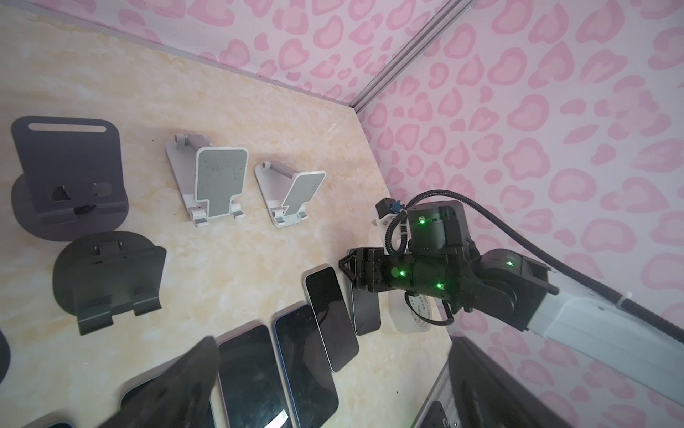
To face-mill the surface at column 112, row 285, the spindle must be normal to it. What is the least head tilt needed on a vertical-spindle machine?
70 degrees.

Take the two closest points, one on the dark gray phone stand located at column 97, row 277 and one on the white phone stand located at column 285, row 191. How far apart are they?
16.1 cm.

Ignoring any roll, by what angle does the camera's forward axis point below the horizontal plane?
40 degrees.

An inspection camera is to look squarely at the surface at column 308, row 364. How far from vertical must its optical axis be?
1 degree.

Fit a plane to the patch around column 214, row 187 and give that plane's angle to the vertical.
33 degrees.

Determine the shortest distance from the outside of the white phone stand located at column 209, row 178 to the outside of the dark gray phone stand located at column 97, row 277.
4.9 cm.

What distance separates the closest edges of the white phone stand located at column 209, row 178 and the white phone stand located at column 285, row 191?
5.1 cm.

